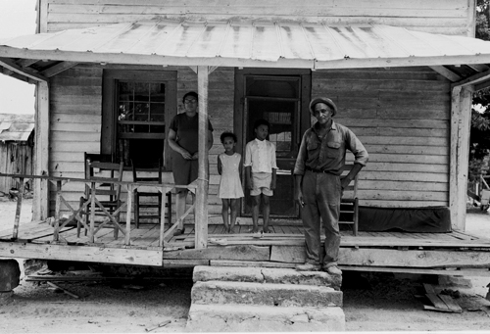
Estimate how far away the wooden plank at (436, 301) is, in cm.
661.3
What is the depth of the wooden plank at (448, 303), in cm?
653.5
